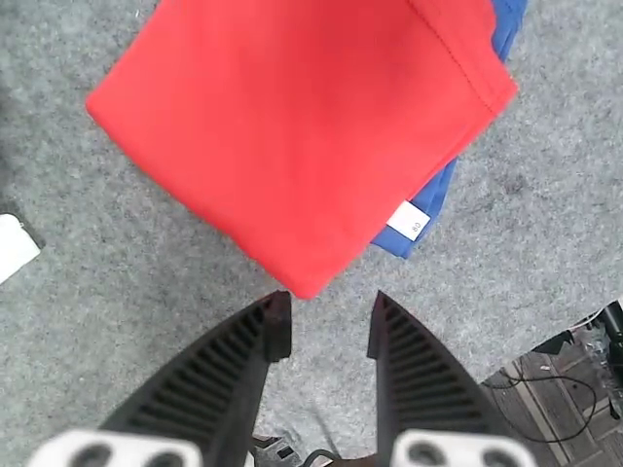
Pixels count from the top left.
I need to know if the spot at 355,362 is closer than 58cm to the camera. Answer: yes
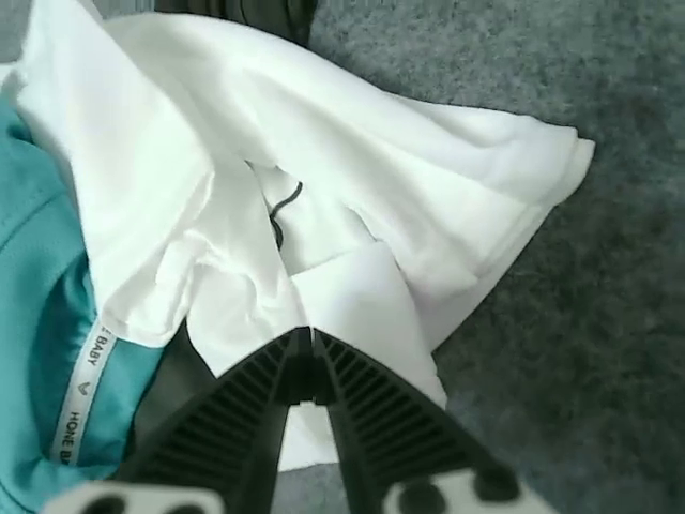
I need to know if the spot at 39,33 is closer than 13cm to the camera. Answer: no
